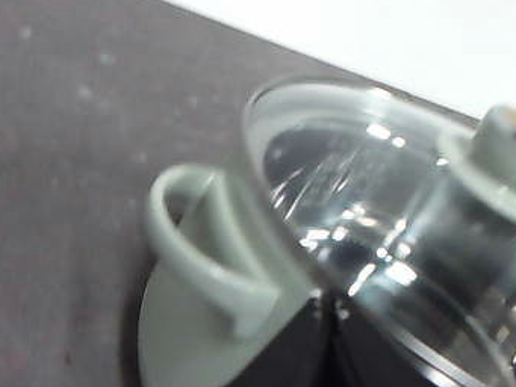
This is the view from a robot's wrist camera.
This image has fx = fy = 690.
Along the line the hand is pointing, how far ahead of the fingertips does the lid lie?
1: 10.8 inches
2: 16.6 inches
1: 10.8 inches
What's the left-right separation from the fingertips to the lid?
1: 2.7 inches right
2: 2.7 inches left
1: 2.7 inches right
